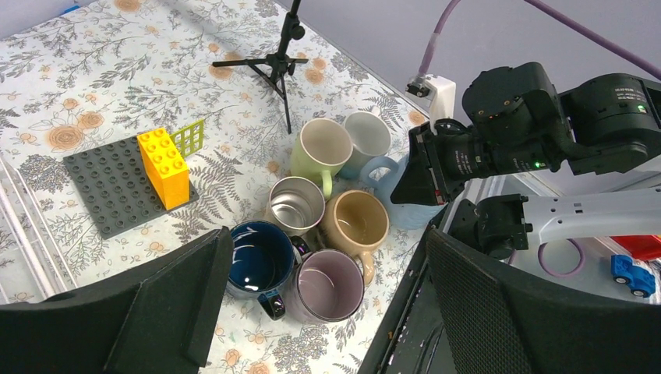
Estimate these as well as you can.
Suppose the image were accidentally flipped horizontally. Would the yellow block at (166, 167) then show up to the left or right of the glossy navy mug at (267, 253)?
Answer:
Right.
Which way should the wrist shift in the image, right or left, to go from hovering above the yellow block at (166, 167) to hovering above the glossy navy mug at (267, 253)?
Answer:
Right.
